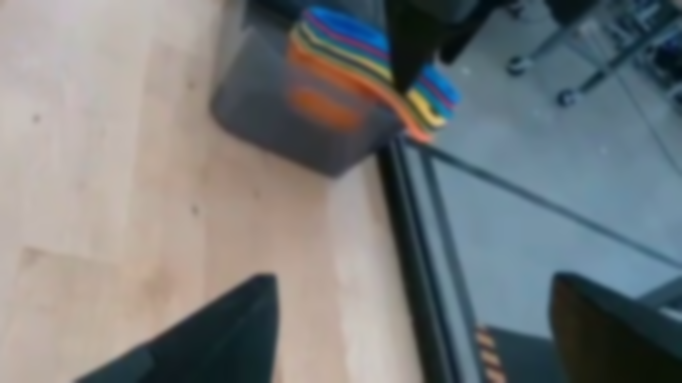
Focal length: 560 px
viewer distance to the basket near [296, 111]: 1.3ft
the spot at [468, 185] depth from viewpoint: 7.8ft
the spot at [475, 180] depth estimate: 8.0ft
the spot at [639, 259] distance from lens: 9.8ft
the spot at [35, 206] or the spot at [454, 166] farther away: the spot at [454, 166]
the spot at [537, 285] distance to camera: 7.3ft
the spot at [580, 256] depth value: 8.5ft
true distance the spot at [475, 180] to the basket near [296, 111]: 7.0ft
